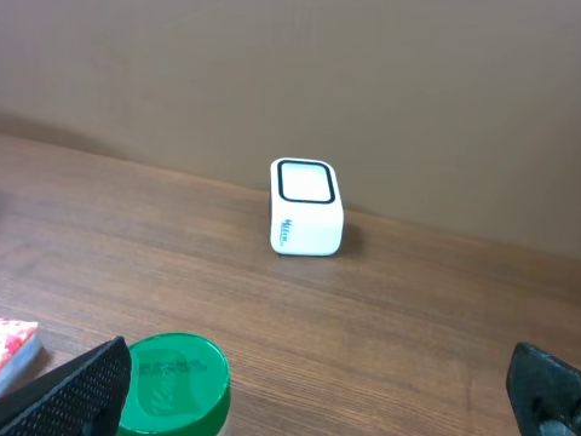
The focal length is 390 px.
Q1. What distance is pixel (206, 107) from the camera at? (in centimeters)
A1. 64.1 cm.

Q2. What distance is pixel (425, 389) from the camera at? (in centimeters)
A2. 32.0 cm.

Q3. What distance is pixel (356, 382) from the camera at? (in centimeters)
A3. 32.3 cm.

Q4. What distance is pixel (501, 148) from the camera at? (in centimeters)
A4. 52.7 cm.

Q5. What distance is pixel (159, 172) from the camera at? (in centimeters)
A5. 68.7 cm.

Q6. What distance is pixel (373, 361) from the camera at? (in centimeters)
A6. 34.3 cm.

